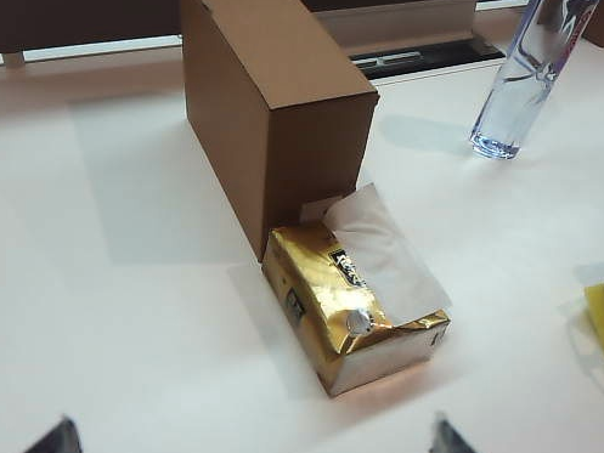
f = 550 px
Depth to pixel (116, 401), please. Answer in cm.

40.7 cm

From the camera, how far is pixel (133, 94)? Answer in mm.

667 mm

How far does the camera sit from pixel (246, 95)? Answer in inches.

16.9 in

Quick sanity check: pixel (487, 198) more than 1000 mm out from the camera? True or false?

false

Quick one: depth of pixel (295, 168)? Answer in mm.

442 mm

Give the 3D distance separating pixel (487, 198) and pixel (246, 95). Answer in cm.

32.6 cm

